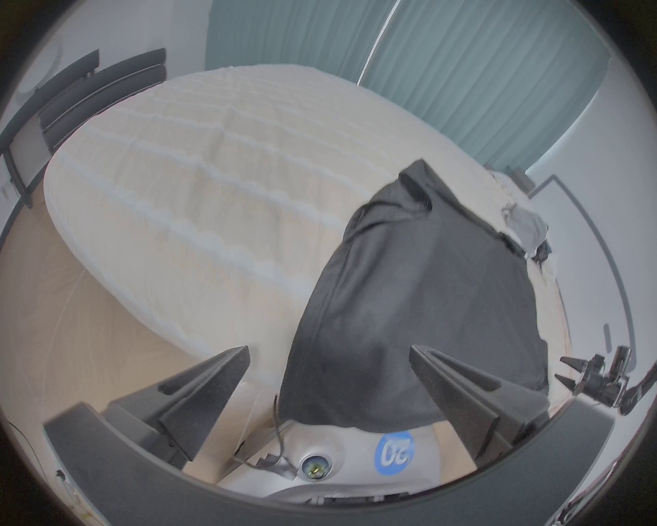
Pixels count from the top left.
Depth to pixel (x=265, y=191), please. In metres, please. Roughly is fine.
0.17
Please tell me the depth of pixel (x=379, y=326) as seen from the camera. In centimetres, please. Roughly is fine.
14
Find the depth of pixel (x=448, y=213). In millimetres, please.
276
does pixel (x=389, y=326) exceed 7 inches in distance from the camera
no
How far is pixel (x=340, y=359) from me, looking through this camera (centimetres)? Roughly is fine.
12
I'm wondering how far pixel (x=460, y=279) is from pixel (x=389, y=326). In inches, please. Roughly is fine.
6
